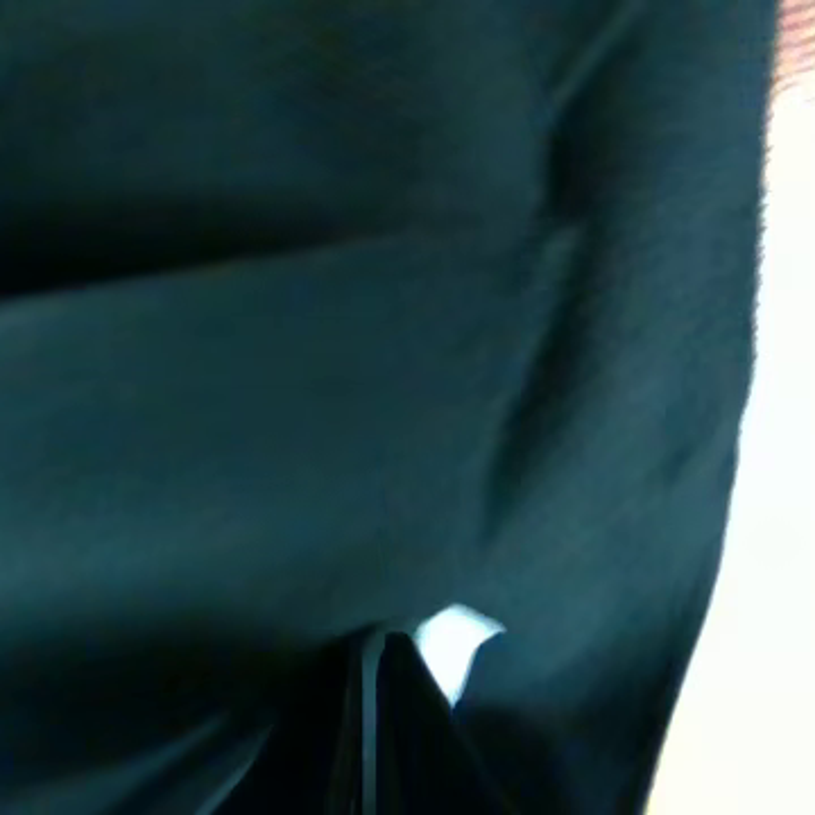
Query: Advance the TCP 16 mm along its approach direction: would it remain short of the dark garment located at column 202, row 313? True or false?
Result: True.
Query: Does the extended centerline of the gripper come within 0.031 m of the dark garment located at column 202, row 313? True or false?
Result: False.
